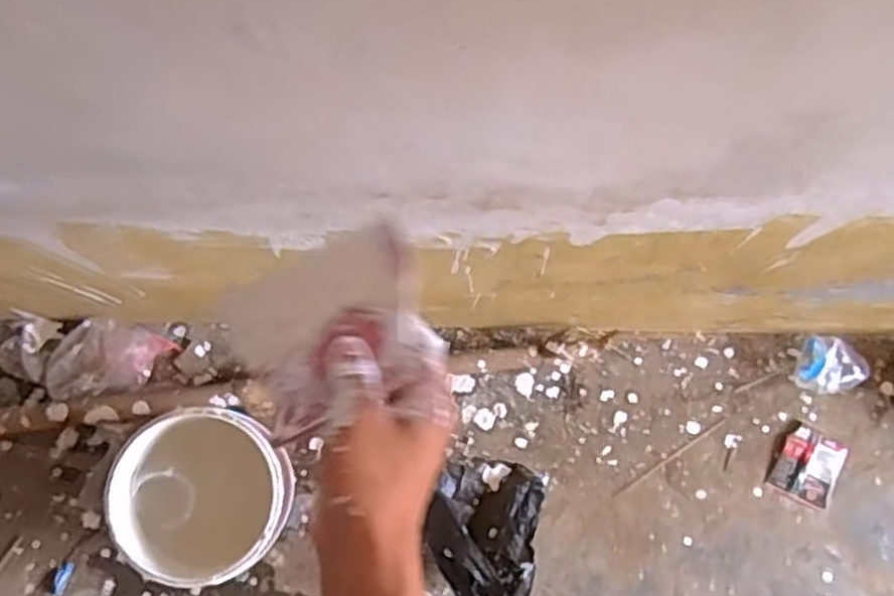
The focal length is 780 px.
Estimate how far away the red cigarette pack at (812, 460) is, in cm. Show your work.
Endpoints: (818, 431), (792, 497)
Real span ≈ 9.8 cm
Span in the image = sqrt((818 - 792)^2 + (497 - 431)^2) = 71 px
Distance = focal length * real span / span in the image = 780 * 9.8 / 71 = 107.7 cm
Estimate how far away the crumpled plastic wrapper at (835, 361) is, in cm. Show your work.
Endpoints: (792, 374), (870, 374)
Real span ≈ 10.6 cm
Span in the image = 870 - 792 = 78 px
Distance = focal length * real span / span in the image = 780 * 10.6 / 78 = 106.0 cm
